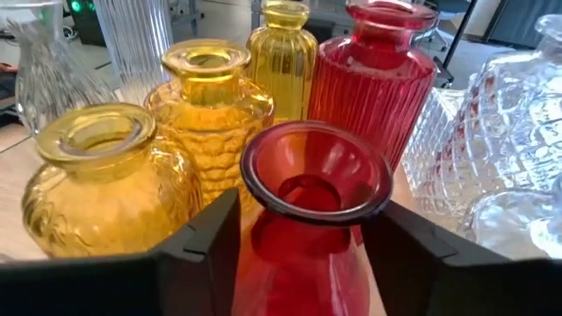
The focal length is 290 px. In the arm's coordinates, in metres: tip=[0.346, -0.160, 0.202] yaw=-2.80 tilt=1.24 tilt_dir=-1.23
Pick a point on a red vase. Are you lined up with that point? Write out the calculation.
Red vase: pixel (317, 175)
Going straight down, the gripper lands at: (307, 204)
Offset right in the picture: about 0.001 m
Offset up in the picture: about -0.003 m
Picture right, in the arm's axes = (cos(yaw), sin(yaw)) = (cos(-2.80), sin(-2.80)) = (-0.942, -0.335)
Picture up, in the arm's axes = (-sin(yaw), cos(yaw)) = (0.335, -0.942)
Move = offset right * picture right + offset up * picture up = 0.001 * (-0.942, -0.335) + (-0.003) * (0.335, -0.942) = (-0.002, 0.002) m
Goal = tip + move = (0.346, -0.160) + (-0.002, 0.002) = (0.344, -0.158) m
Length of the move = sqrt((-0.002)^2 + 0.002^2) = 0.003 m
Lined up (within 0.02 m)? 0.003 < 0.02, so yes
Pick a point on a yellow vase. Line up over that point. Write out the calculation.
Yellow vase: pixel (111, 197)
Going straight down, the gripper lands at: (307, 204)
Offset right in the picture: about -0.066 m
Offset up in the picture: about -0.009 m (measured parallel to the ground, though from here the point appears above the landing spot)
Picture right, in the arm's axes = (cos(yaw), sin(yaw)) = (cos(-2.80), sin(-2.80)) = (-0.942, -0.335)
Picture up, in the arm's axes = (-sin(yaw), cos(yaw)) = (0.335, -0.942)
Move = offset right * picture right + offset up * picture up = -0.066 * (-0.942, -0.335) + (-0.009) * (0.335, -0.942) = (0.059, 0.031) m
Goal = tip + move = (0.346, -0.160) + (0.059, 0.031) = (0.405, -0.129) m
Length of the move = sqrt(0.059^2 + 0.031^2) = 0.067 m
Lined up already (within 0.02 m)? 0.067 >= 0.02, so no
